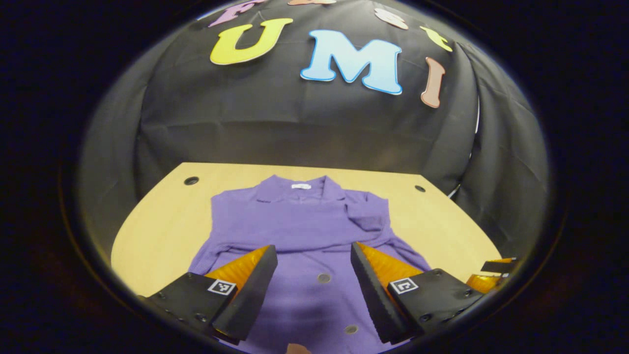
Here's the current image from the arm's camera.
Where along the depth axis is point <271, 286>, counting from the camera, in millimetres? 194
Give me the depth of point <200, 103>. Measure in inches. 18.3
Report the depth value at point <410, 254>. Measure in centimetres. 26.0
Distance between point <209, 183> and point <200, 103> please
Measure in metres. 0.411
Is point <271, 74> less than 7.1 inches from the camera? nope
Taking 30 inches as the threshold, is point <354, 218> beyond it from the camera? nope
